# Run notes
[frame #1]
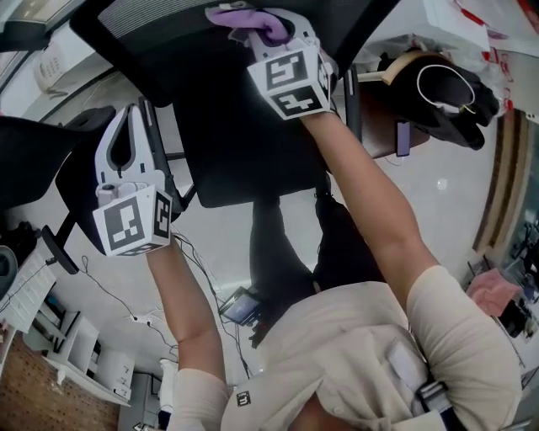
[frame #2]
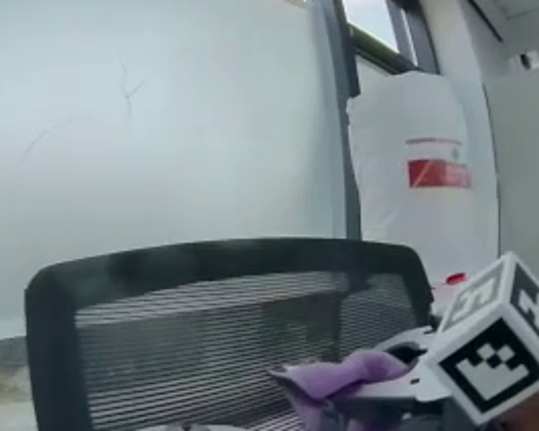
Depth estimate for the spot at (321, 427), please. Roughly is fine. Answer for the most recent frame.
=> The camera is 27 centimeters from the spot at (321, 427).
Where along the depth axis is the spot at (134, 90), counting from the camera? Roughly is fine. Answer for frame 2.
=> Depth: 82 centimeters.
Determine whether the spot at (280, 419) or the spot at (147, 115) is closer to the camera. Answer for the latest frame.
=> The spot at (280, 419) sits closer.
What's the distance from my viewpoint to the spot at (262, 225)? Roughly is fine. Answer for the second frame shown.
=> The spot at (262, 225) sits about 105 centimeters away.
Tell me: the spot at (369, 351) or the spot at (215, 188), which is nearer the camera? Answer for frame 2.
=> Pretty sure it's the spot at (369, 351).
